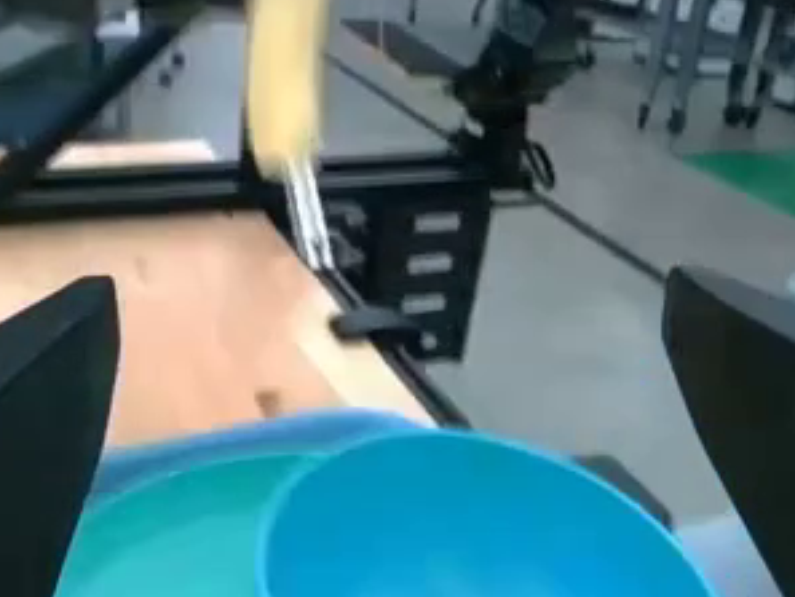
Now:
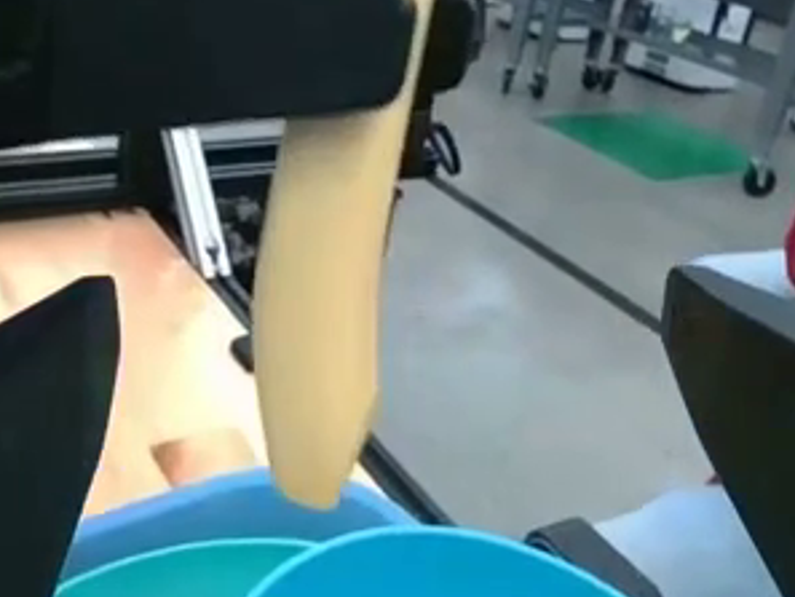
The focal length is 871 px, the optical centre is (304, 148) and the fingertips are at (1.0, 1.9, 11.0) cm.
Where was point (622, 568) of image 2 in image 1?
[636, 488]
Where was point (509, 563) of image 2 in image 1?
[528, 467]
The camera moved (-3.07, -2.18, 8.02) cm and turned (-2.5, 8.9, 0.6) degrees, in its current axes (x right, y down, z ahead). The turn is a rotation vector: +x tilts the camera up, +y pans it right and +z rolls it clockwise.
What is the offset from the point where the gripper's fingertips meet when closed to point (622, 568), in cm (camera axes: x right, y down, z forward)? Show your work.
Same point in image 1: (636, 488)
Lens distortion: small
With the camera's turn undone = (636, 488) rotated by (2.5, -8.9, -0.6) degrees = (488, 428)
Parallax in y = 428 − 568 = -140 px
Pixels from centre = 428 − 148 = 280 px
Depth = (focal length × move down − pixels from centre × move ahead) ÷ parallax = (871 × (-2.18) − 280 × 8.02) ÷ (-140) = (-1898.78 − 2245.6) ÷ (-140) = -4144.38 ÷ (-140) = 29.6 cm
Right of the camera ≈ 10.9 cm
Down from the camera ≈ 14.5 cm
Offset = (right, down, depth) − fingertips = (10.9, 14.5, 29.6) − (1.0, 1.9, 11.0) = (9.9, 12.6, 18.6) cm
Between the fingers? no
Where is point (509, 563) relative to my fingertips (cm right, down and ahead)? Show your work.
Same point in image 1: (528, 467)
Lens distortion: small
With the camera's turn undone = (528, 467) rotated by (2.5, -8.9, -0.6) degrees = (389, 415)
Parallax in y = 415 − 563 = -148 px
Pixels from centre = 415 − 148 = 267 px
Depth = (focal length × move down − pixels from centre × move ahead) ÷ parallax = (871 × (-2.18) − 267 × 8.02) ÷ (-148) = (-1898.78 − 2141.34) ÷ (-148) = -4040.12 ÷ (-148) = 27.3 cm
Right of the camera = (x − centre x) × depth ÷ focal length = (509 − 304) × 27.3 ÷ 871 = 6.4 cm
Down from the camera = (y − centre y) × depth ÷ focal length = (563 − 148) × 27.3 ÷ 871 = 13.0 cm
Offset = (right, down, depth) − fingertips = (6.4, 13.0, 27.3) − (1.0, 1.9, 11.0) = (5.4, 11.1, 16.3) cm
Between the fingers? no
